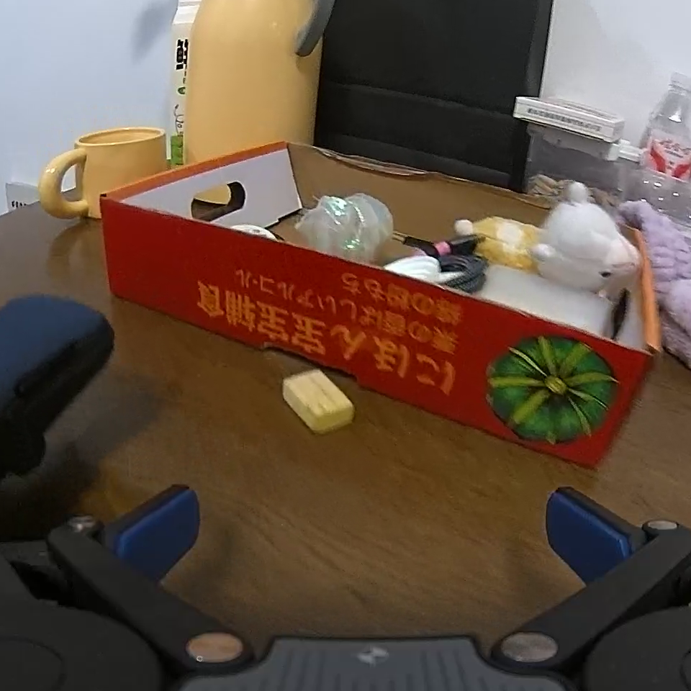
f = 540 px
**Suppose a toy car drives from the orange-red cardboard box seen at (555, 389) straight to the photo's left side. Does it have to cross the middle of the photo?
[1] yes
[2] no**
1

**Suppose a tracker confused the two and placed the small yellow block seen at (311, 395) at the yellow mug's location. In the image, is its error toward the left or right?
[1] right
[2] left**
2

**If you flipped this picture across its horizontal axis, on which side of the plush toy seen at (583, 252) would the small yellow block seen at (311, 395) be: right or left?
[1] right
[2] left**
2

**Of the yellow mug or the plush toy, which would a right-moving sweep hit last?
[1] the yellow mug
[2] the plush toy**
2

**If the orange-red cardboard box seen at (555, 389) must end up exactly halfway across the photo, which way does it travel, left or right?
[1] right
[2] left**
2

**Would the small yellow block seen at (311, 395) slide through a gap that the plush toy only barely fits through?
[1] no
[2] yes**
2

